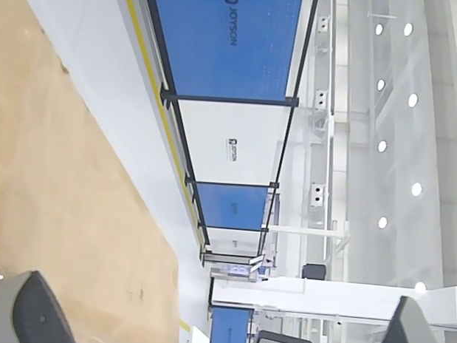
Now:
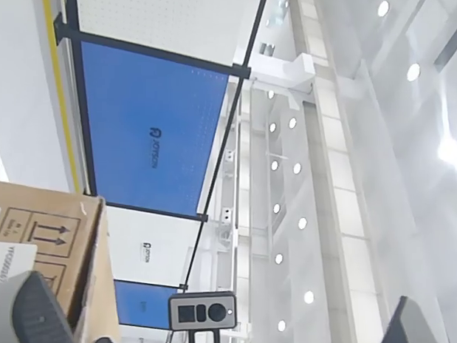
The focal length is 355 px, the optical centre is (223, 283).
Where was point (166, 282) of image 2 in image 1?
[256, 182]
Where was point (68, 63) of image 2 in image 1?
out of view
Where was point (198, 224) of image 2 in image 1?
[288, 111]
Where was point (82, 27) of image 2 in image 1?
out of view
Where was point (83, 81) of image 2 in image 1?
out of view
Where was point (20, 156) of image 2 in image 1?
[82, 51]
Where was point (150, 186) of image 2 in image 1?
[229, 70]
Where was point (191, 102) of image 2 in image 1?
out of view
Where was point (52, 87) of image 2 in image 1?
out of view
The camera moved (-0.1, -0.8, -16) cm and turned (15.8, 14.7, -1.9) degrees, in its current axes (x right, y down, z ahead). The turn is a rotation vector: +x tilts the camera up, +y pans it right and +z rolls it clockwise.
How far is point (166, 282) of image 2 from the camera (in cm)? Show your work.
Match in image 1: (256, 182)
Lens distortion: small
Corrected for the turn = (256, 182) rotated by (-15.8, -14.7, 1.9) degrees = (166, 282)
Disparity in x = 166 - 166 = 0 px, too small to triangulate
Depth by eye ≈ 474.6 cm
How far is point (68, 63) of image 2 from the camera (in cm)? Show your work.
Match in image 1: out of view, so can't triangulate
Depth by eye ≈ 229.6 cm
